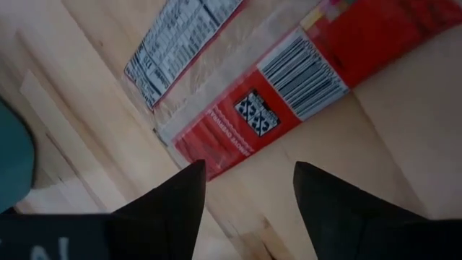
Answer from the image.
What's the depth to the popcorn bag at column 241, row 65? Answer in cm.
Depth: 14.0cm.
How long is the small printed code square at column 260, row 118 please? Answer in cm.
It measures roughly 2.5cm.
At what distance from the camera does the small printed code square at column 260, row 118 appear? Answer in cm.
That's 14.4cm.
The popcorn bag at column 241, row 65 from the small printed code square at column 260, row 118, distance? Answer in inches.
My estimate is 1.3in.
